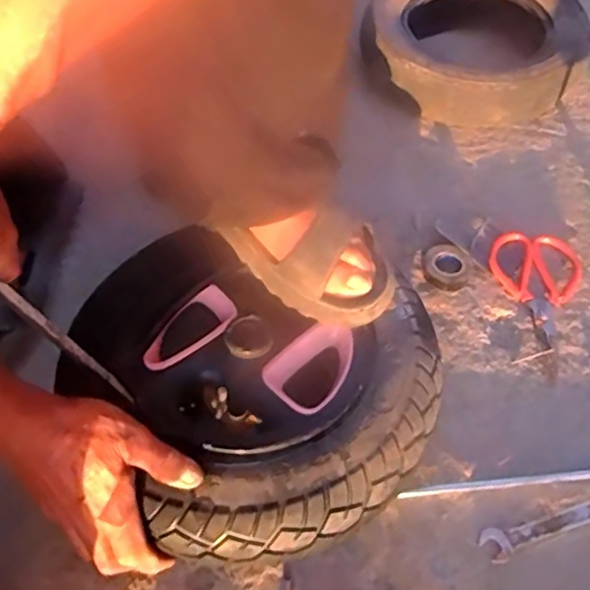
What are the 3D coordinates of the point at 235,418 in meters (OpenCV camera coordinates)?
(-0.056, 0.117, 0.602)

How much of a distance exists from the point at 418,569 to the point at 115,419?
283 mm

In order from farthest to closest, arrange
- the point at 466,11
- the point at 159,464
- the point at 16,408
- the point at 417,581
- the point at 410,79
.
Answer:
1. the point at 466,11
2. the point at 410,79
3. the point at 417,581
4. the point at 159,464
5. the point at 16,408

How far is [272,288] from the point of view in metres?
0.587

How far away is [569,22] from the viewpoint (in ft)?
2.962

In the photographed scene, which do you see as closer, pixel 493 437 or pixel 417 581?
pixel 417 581

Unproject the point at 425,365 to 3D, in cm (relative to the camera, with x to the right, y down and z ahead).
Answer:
(11.7, 6.3, 55.9)

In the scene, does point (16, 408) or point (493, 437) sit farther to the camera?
point (493, 437)

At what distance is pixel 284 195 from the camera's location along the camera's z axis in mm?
541

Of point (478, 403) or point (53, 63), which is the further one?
point (478, 403)

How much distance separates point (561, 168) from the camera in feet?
2.804

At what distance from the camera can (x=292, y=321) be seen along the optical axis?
0.600m

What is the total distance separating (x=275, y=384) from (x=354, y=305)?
0.329ft

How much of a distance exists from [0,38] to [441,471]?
19.25 inches

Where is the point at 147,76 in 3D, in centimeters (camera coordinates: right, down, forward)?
(-12.1, -18.1, 51.5)

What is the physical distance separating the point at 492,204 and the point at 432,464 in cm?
37.8

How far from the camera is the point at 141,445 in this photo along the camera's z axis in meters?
0.455

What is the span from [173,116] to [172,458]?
0.278 meters

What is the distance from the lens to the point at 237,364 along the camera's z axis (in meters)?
0.595

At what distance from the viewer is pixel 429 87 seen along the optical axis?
33.66 inches

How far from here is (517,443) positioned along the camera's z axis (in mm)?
599

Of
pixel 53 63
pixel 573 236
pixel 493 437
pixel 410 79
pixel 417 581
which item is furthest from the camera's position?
pixel 410 79

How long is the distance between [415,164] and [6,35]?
0.648 meters
